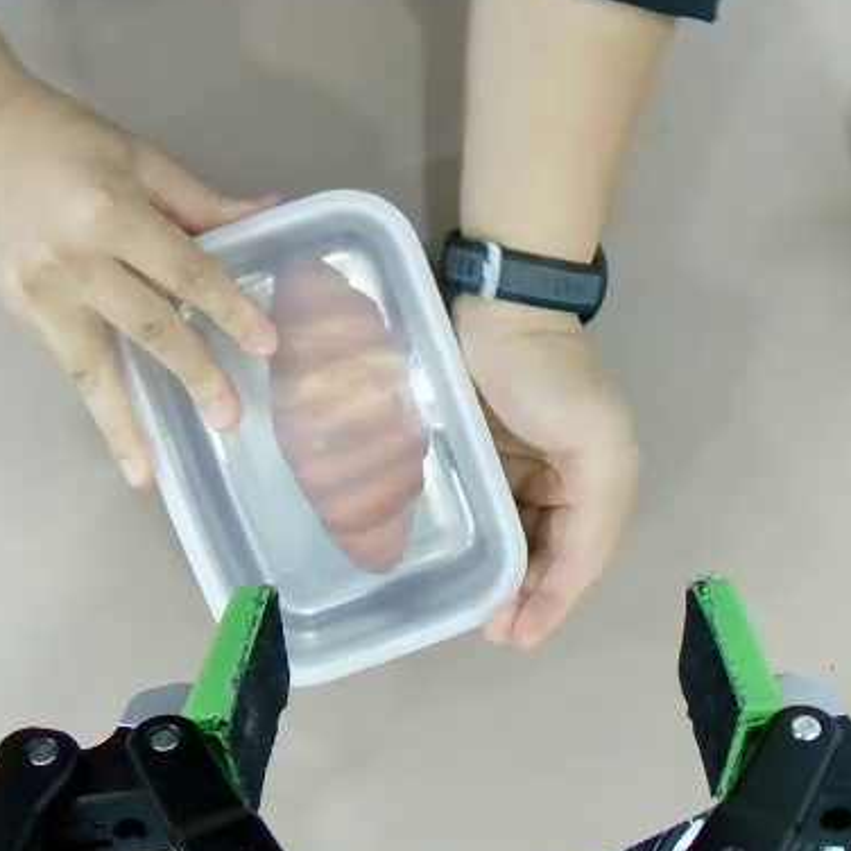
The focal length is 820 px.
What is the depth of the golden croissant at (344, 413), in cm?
37.4
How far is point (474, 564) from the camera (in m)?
0.375
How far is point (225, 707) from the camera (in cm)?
10.2
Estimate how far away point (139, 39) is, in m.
0.361
